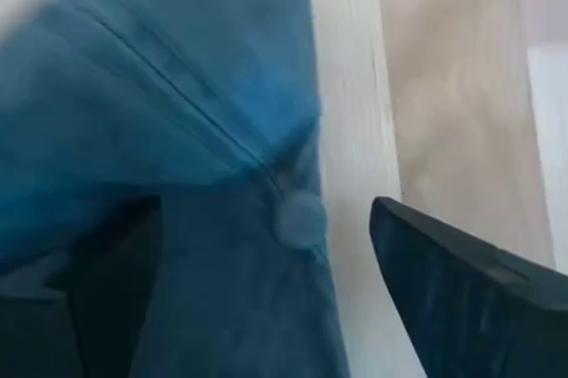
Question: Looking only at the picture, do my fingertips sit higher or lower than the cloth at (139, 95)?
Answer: The fingertips are lower in the picture.

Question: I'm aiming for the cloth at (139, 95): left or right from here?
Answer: Hmm, left.

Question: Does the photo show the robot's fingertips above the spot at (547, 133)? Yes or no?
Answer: No.

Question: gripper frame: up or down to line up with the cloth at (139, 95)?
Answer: Go up.

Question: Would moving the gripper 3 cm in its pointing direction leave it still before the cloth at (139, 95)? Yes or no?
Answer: no

